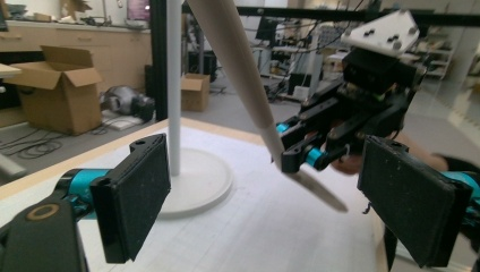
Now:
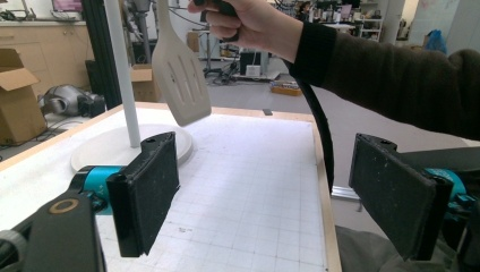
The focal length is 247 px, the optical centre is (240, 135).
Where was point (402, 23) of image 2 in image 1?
[476, 58]
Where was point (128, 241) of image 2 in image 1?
on the gripper
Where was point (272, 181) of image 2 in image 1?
[318, 250]
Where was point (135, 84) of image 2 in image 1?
[184, 92]
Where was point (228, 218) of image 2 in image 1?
out of view
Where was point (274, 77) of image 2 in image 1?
hidden
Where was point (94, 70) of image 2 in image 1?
[151, 74]
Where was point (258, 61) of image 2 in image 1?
[308, 83]
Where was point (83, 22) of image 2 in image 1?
[148, 30]
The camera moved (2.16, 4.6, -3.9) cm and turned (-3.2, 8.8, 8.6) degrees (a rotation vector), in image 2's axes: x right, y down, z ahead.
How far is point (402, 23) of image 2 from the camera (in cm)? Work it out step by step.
Same point in image 1: (476, 58)
Lens distortion: small
With the camera's turn undone = (476, 58) rotated by (3.2, -8.8, -8.6) degrees = (403, 24)
Shift in x = 403 - 402 = 1 px, too small to triangulate
Depth ≈ 538.7 cm
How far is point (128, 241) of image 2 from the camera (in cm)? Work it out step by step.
Same point in image 1: it moves with the camera, so can't triangulate
Depth ≈ 6.5 cm
